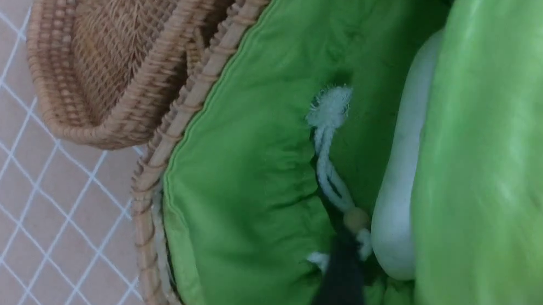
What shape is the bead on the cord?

Round

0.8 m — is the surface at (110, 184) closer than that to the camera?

Yep.

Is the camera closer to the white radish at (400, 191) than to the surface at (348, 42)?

Yep.

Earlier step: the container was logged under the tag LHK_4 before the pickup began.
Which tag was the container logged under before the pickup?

LHK_4

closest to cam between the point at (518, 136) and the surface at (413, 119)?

The point at (518, 136).

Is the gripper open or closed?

It can't be told, because only a dark, blurry part is visible at the bottom edge.

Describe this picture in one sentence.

A woven basket with a bright green cloth lining holds a smooth whitish object, with a pale drawstring cord beside it and another woven piece at the upper left.

